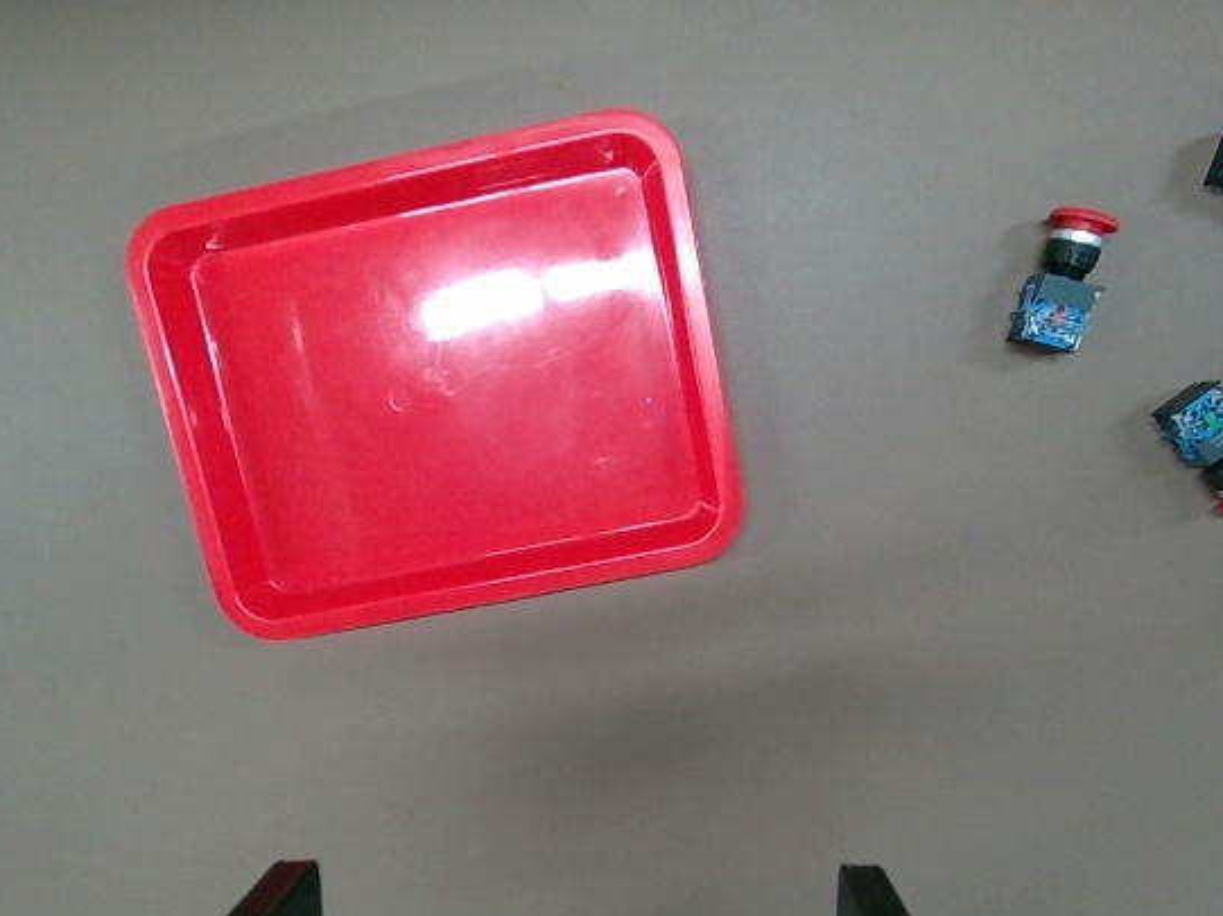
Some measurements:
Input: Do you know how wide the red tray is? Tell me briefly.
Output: 334 mm, roughly.
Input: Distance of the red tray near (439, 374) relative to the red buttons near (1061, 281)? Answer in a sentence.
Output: They're about 369 mm apart.
